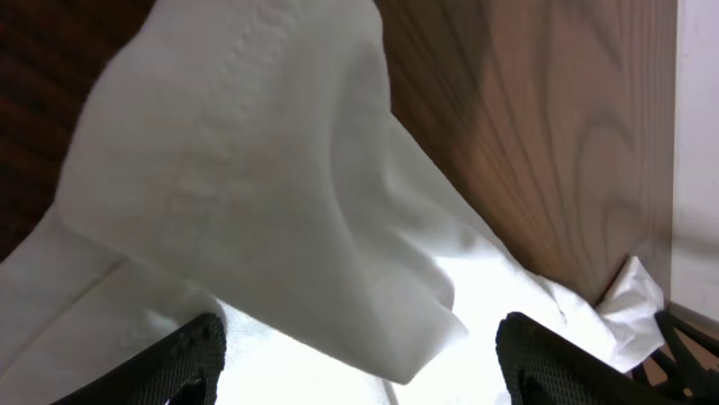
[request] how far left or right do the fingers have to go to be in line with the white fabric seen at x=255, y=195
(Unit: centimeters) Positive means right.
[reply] -2.4
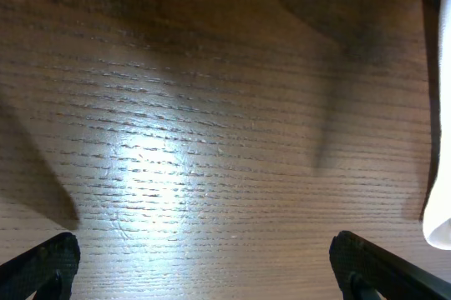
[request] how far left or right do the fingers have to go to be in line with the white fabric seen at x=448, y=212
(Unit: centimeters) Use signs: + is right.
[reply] 13.6
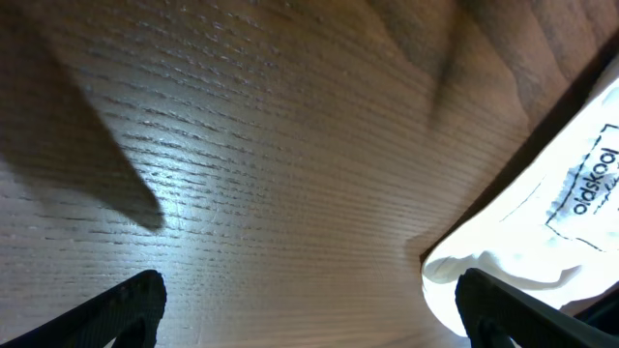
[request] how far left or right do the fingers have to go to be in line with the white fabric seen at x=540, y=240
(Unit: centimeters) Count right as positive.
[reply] 12.8
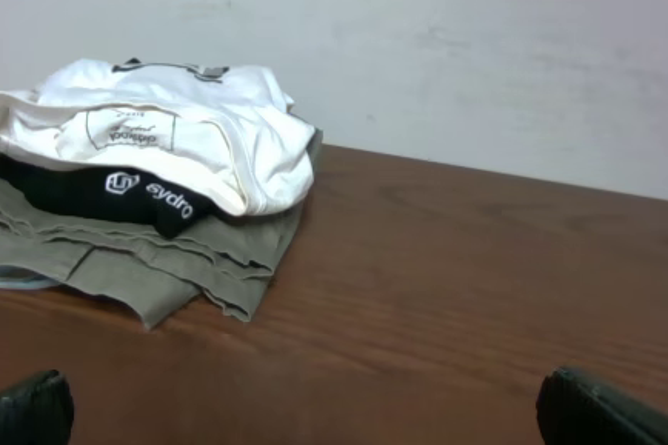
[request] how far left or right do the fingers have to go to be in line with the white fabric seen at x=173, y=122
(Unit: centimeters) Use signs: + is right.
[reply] -9.7
